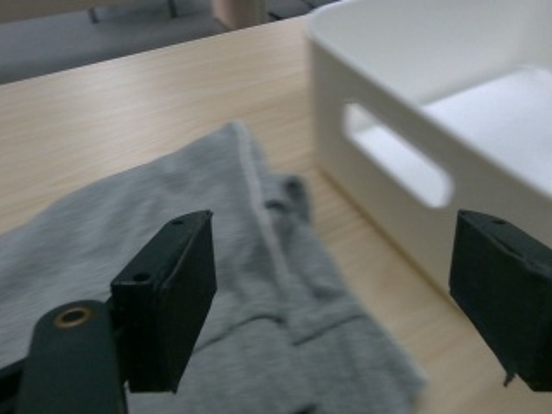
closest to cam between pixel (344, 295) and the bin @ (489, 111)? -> pixel (344, 295)
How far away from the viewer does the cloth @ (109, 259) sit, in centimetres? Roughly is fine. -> 21 centimetres
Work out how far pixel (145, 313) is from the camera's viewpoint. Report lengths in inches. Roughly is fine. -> 3 inches
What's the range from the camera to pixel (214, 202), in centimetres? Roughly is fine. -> 23 centimetres
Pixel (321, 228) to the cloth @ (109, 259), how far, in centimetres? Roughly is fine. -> 12 centimetres
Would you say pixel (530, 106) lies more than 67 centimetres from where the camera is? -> nope
